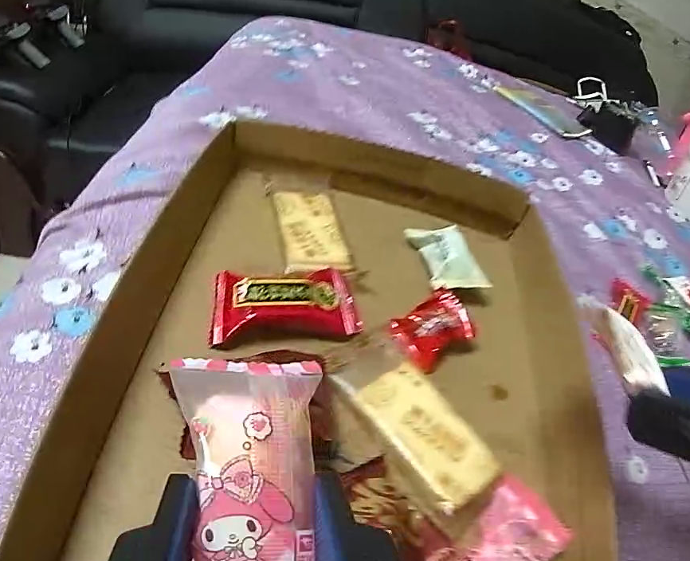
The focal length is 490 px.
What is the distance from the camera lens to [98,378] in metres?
0.159

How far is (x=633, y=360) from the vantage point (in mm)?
144

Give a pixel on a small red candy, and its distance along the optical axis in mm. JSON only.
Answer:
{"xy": [434, 331], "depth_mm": 229}

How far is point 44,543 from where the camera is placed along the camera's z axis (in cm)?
11.8

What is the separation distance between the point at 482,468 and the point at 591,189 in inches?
14.29

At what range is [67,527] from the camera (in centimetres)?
13.3

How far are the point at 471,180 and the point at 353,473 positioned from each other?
215mm

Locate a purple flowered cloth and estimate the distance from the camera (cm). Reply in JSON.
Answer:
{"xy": [4, 335], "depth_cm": 18.1}

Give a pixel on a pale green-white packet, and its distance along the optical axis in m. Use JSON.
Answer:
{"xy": [450, 255], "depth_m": 0.267}

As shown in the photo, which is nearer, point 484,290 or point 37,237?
point 484,290

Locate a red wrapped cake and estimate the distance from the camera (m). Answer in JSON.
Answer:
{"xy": [287, 307], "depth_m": 0.211}

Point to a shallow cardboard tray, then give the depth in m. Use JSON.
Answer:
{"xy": [36, 494], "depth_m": 0.117}

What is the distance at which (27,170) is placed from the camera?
1.001 m

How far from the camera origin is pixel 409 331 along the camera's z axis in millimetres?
228

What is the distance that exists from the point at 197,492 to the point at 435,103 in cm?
47.8

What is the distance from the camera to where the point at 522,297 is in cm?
28.7

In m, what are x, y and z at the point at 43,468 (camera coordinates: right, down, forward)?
(-0.092, 0.056, 0.122)

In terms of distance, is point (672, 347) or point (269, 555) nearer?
point (269, 555)

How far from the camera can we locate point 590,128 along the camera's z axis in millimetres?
581

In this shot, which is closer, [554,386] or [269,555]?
[269,555]

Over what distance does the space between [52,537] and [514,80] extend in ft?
2.385

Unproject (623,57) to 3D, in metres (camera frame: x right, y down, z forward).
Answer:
(0.964, -0.776, 1.340)
